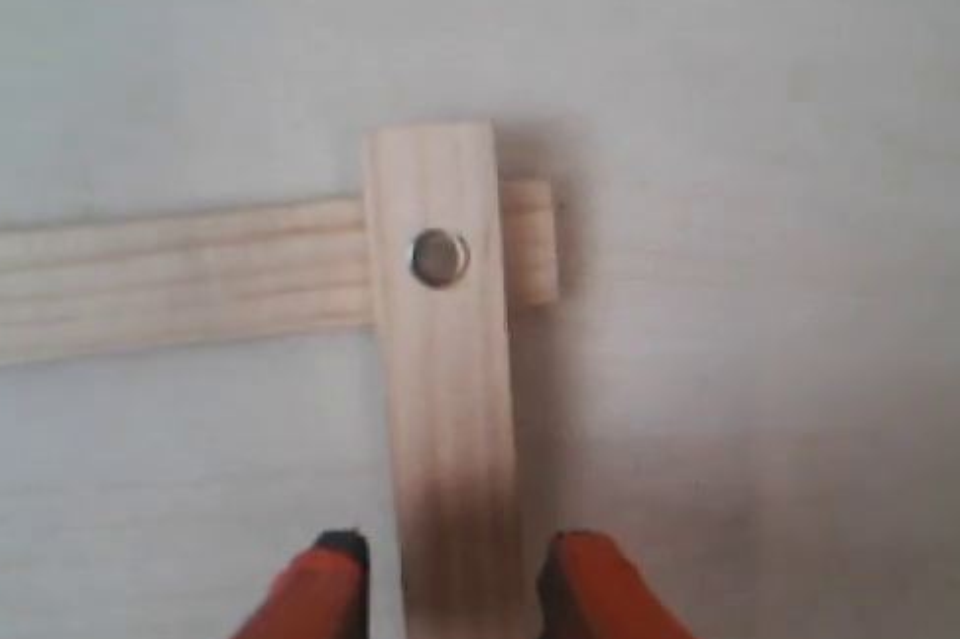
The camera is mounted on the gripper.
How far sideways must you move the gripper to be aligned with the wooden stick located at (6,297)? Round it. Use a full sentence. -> Measured left/right from the fingertips, the wooden stick located at (6,297) sits 6 centimetres left.
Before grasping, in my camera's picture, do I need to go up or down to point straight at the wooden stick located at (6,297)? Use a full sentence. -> To point right at the wooden stick located at (6,297), the image-frame shift for the gripper is up.
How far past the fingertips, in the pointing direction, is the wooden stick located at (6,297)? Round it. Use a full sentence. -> The fingertips would draw level with the wooden stick located at (6,297) after a forward move of 3 centimetres.
